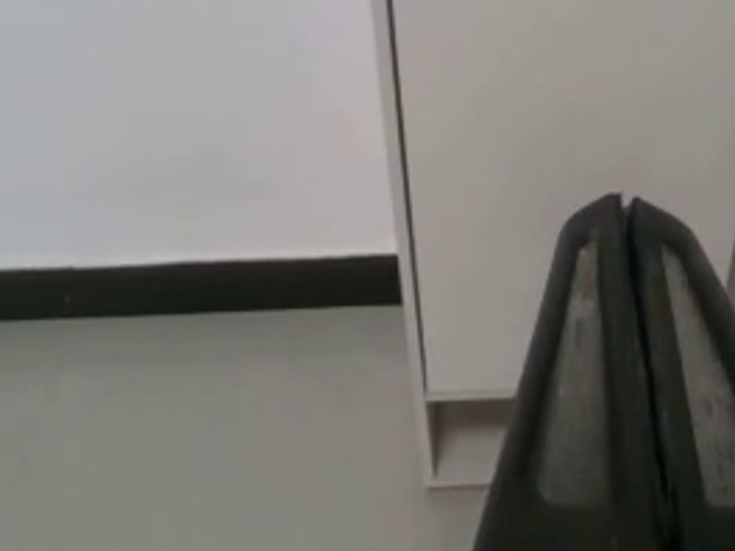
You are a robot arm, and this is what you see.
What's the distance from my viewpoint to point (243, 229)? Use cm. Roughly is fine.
About 110 centimetres.
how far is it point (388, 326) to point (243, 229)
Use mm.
About 204 millimetres.
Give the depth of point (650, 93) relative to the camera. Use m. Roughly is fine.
About 0.61 metres.
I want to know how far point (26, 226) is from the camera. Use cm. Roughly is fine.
About 111 centimetres.
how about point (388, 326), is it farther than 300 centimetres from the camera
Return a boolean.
False
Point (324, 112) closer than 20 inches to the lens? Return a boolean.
False
